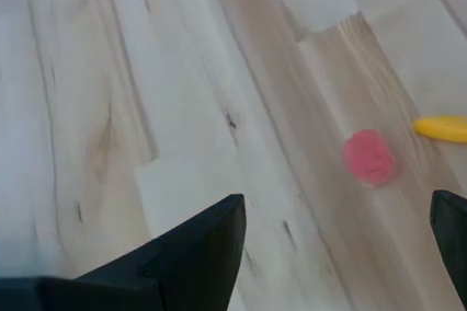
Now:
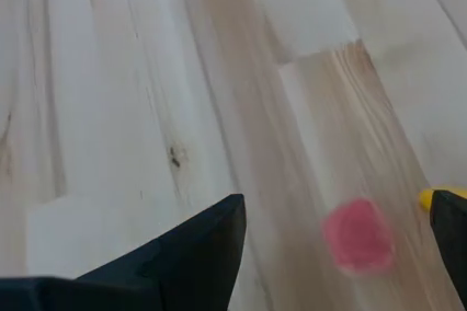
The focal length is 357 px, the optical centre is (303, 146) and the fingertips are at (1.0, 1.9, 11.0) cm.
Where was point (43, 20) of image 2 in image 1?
[116, 32]
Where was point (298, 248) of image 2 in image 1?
[327, 171]
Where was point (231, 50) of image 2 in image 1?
[261, 35]
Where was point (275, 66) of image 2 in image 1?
[296, 43]
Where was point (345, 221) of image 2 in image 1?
[359, 148]
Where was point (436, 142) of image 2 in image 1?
[426, 84]
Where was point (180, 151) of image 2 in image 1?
[235, 116]
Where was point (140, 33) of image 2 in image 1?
[189, 30]
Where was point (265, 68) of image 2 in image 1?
[288, 45]
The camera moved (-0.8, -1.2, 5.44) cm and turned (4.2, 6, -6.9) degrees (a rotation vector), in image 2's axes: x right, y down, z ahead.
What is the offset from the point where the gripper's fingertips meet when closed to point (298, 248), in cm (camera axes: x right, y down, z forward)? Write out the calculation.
In image 1: (327, 171)
Lens distortion: small
Without the rotation = (327, 171) rotated by (-4.2, -6, 6.9) degrees = (285, 198)
Disparity in y = 198 - 248 = -50 px
Pixels from centre = 198 - 146 = 52 px
Depth = (focal length * move down - pixels from centre * move ahead) / disparity = (357 * (-1.2) - 52 * 5.44) / (-50) = (-428.4 - 282.88) / (-50) = -711.28 / (-50) = 14.2 cm
Right of the camera = (x - centre x) * depth / focal length = (298 - 303) * 14.2 / 357 = -0.2 cm
Down from the camera = (y - centre y) * depth / focal length = (248 - 146) * 14.2 / 357 = 4.1 cm
From the fingertips = (right, down, depth) - fingertips = (-0.2, 4.1, 14.2) - (1.0, 1.9, 11.0) = (-1.2, 2.2, 3.2) cm
Between the fingers? no
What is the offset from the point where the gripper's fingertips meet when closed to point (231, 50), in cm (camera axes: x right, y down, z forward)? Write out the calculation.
In image 1: (261, 35)
Lens distortion: small
Without the rotation = (261, 35) rotated by (-4.2, -6, 6.9) degrees = (236, 55)
Disparity in x = 236 - 231 = 5 px, too small to triangulate
Depth ≈ 18.1 cm
Right of the camera = (x - centre x) * depth / focal length = (231 - 303) * 18.1 / 357 = -3.7 cm
Down from the camera = (y - centre y) * depth / focal length = (50 - 146) * 18.1 / 357 = -4.9 cm
From the fingertips = (right, down, depth) - fingertips = (-3.7, -4.9, 18.1) - (1.0, 1.9, 11.0) = (-4.7, -6.8, 7.1) cm
Between the fingers? no
